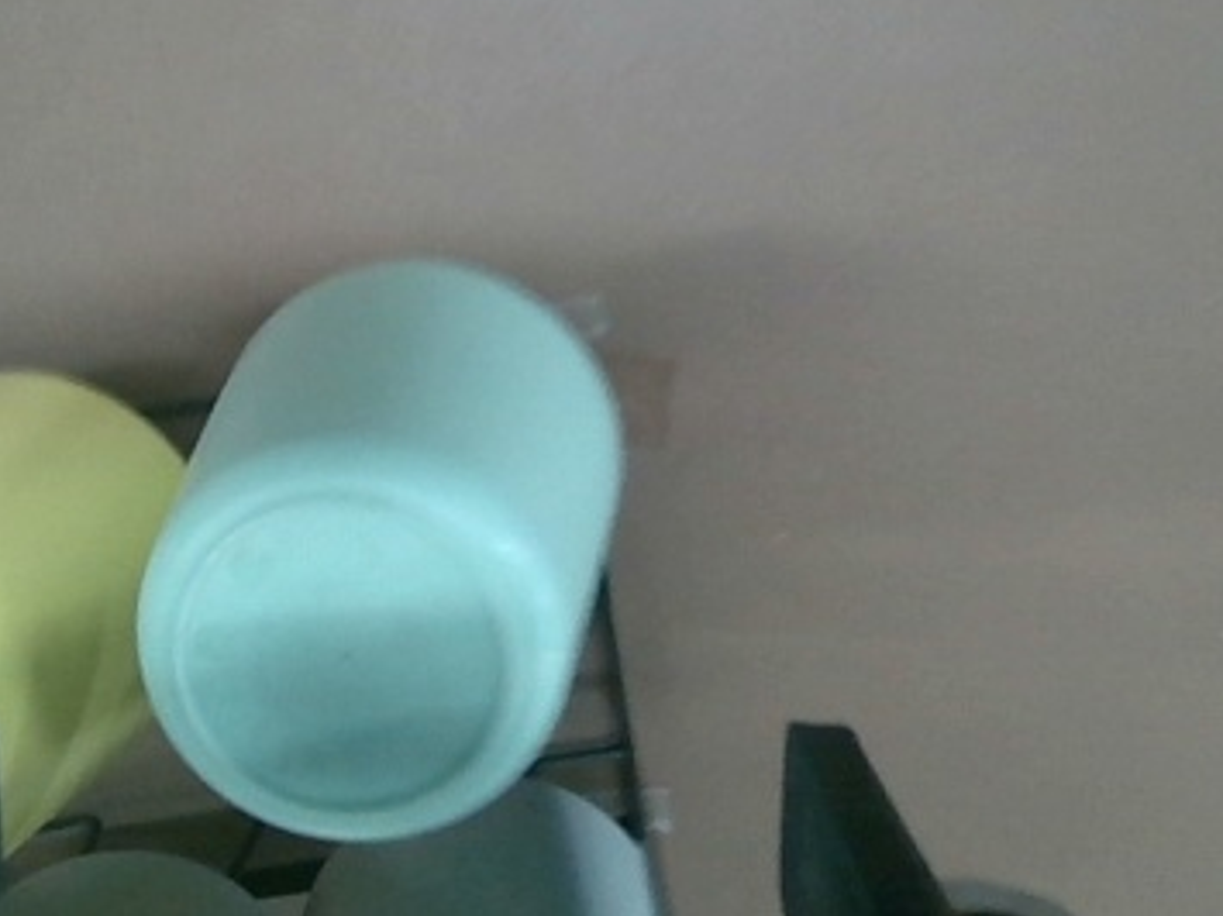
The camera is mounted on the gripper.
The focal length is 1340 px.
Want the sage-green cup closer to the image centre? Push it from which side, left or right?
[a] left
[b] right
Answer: a
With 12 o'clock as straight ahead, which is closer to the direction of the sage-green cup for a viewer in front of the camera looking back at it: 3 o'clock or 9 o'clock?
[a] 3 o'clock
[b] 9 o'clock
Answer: a
